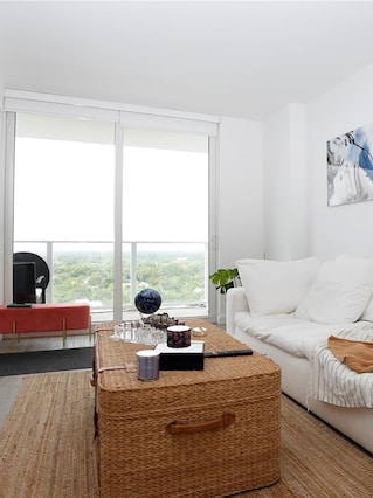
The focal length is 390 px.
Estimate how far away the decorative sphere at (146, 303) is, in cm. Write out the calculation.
Edges: (133, 301), (162, 301)
True size ≈ 16.4 cm
Size in the image = 162 - 133 = 29 px
Depth = focal length · true size / size in the image = 390 · 16.4 / 29 = 220.6 cm
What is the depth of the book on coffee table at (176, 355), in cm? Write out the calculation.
Edges: (154, 349), (204, 347)
True size ≈ 19.5 cm
Size in the image = √((204 - 154)² + (349 - 347)²) = 50 px
Depth = focal length · true size / size in the image = 390 · 19.5 / 50 = 152.1 cm
